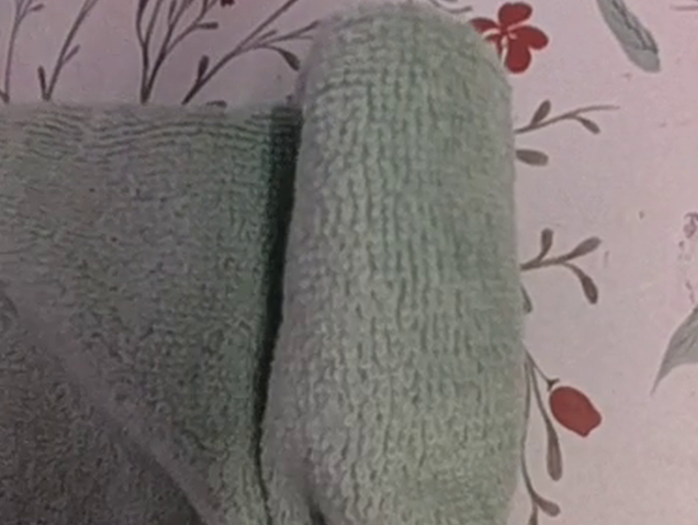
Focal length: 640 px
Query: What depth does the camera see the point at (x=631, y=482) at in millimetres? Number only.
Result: 104
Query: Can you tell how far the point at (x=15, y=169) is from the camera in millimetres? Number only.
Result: 122
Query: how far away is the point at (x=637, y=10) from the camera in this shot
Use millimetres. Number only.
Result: 125
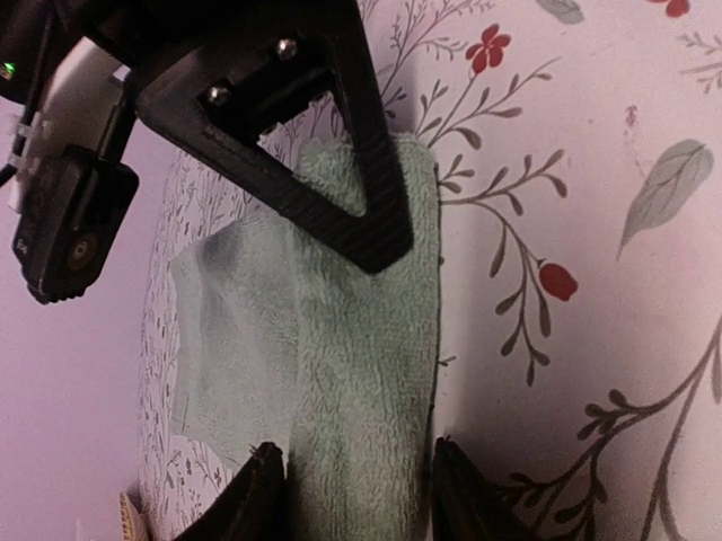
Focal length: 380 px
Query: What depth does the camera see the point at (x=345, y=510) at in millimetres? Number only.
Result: 87
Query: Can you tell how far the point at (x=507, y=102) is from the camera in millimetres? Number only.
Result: 99
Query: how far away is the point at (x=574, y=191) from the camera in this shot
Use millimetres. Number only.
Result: 81
